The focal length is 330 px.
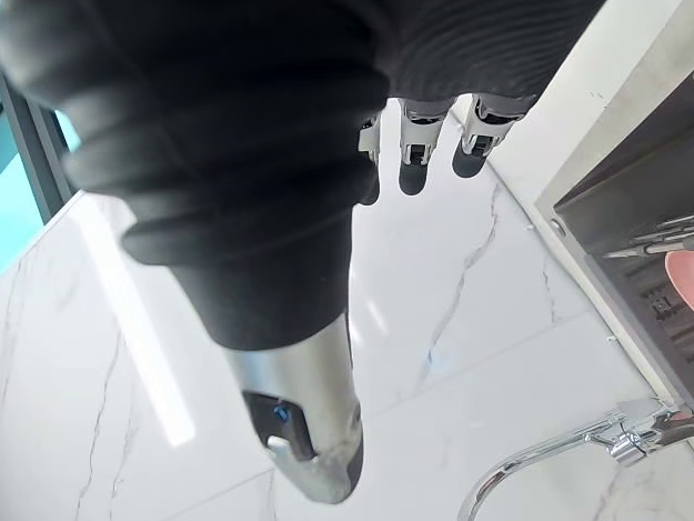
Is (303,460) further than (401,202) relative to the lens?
No

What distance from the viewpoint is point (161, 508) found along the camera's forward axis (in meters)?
0.534

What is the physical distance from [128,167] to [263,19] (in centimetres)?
2.8

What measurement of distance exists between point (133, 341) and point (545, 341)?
2.213ft

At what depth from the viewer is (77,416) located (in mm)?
608

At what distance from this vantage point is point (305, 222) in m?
0.045

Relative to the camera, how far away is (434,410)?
18.24 inches

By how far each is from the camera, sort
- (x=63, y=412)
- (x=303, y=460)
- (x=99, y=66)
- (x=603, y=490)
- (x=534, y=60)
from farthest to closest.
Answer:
(x=63, y=412) > (x=603, y=490) > (x=534, y=60) > (x=303, y=460) > (x=99, y=66)

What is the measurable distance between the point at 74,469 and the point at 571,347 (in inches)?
34.04

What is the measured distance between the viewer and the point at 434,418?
46.1cm

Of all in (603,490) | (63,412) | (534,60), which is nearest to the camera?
(534,60)

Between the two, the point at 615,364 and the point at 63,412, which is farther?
the point at 63,412

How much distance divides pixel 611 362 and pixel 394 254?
30.5 cm

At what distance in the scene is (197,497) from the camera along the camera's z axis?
0.520 m

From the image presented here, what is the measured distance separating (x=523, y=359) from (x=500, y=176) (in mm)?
261

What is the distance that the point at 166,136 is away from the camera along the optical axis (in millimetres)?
45

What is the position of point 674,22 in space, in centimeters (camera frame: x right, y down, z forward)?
(17.8, -12.9, 18.4)

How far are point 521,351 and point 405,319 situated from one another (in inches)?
6.21

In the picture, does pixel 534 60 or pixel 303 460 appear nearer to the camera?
pixel 303 460

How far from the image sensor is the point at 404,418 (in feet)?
1.542

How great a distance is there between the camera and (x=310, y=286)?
4.9 cm

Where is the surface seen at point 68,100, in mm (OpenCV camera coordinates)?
(-40, -23, 47)

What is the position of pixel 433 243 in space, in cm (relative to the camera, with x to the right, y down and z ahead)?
(13.1, -2.4, 51.3)
